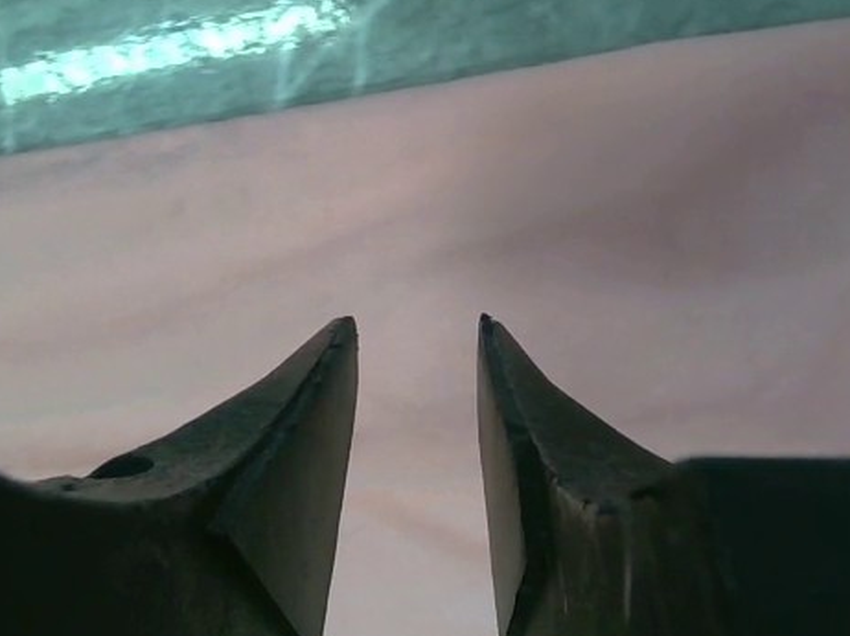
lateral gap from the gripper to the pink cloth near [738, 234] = right by 84mm
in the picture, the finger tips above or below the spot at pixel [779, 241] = below
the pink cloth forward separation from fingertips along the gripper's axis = 44mm
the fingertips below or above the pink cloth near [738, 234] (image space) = below
